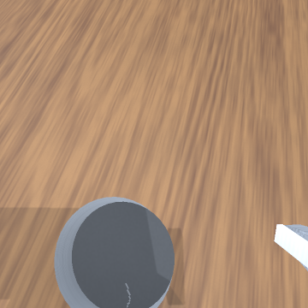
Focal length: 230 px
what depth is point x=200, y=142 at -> 21.1 centimeters
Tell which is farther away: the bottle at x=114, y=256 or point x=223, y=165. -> Point x=223, y=165
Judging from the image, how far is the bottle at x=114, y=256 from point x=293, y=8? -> 39.8 centimeters
